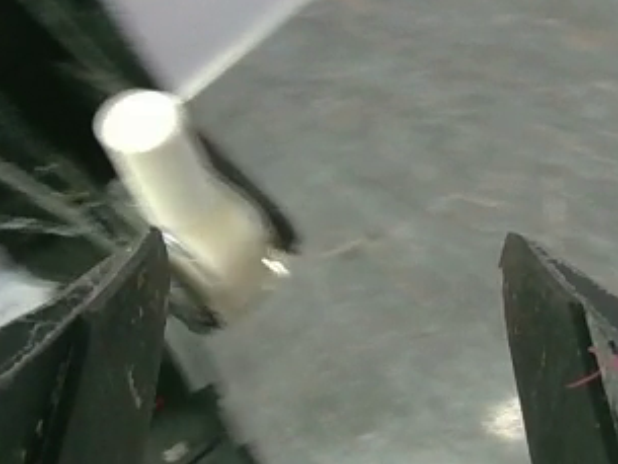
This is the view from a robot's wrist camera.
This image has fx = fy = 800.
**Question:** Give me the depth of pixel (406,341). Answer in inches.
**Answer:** 25.7 in

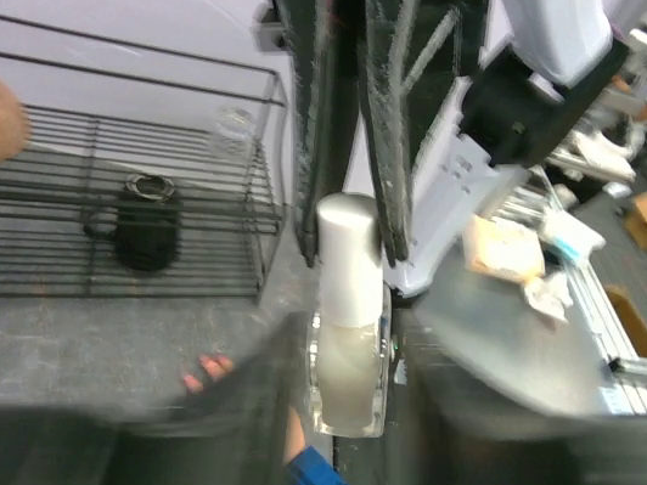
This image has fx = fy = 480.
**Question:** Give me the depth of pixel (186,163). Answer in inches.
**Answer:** 32.1 in

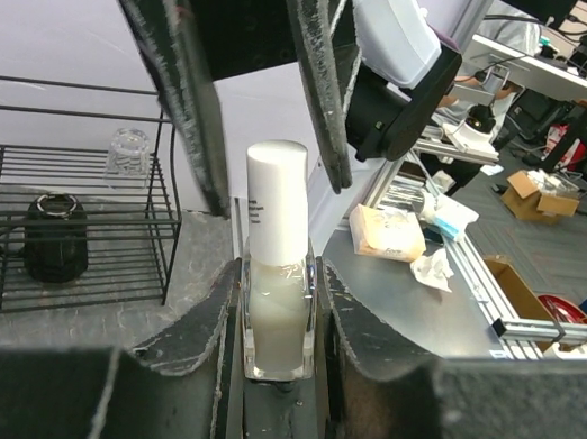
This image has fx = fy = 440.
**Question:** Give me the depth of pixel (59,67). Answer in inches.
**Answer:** 27.1 in

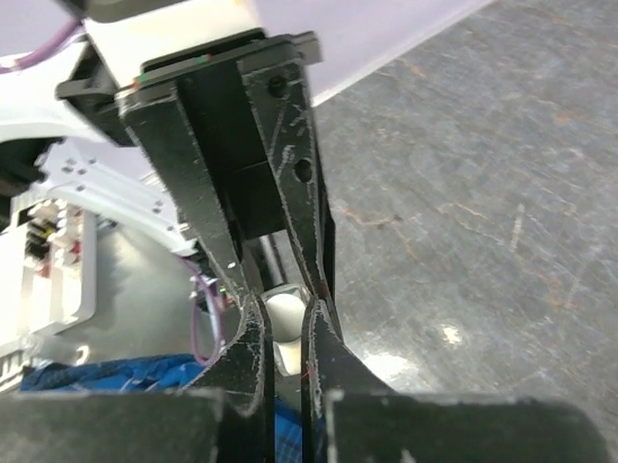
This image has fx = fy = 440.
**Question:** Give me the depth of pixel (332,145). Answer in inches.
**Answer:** 29.3 in

